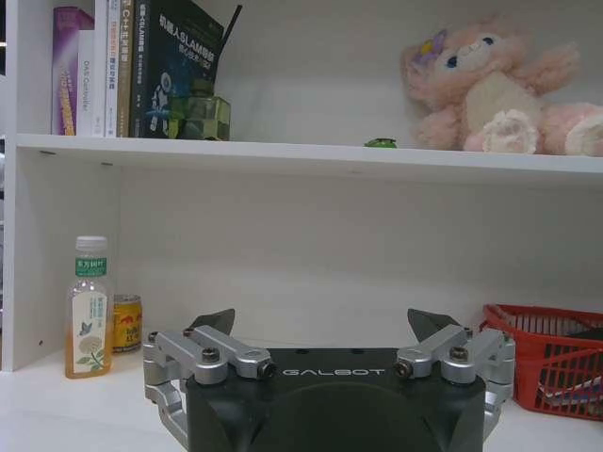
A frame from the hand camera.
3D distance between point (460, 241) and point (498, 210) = 8.7 centimetres.
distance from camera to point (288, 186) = 71.1 centimetres.
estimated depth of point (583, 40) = 63.2 centimetres.
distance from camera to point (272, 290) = 72.5 centimetres.
